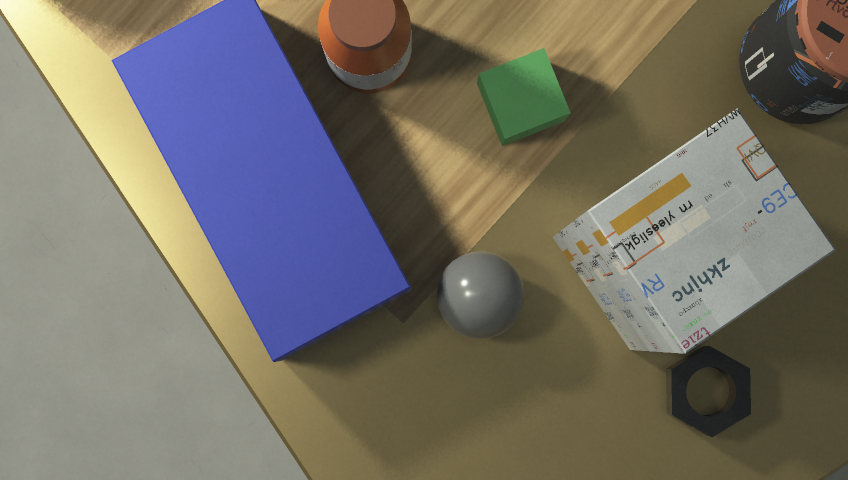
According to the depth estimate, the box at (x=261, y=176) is 33.7 inches from the camera.
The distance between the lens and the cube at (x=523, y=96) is 34.8 inches.
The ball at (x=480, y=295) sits 34.2 inches from the camera.
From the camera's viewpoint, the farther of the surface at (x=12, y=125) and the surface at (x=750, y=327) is the surface at (x=12, y=125).
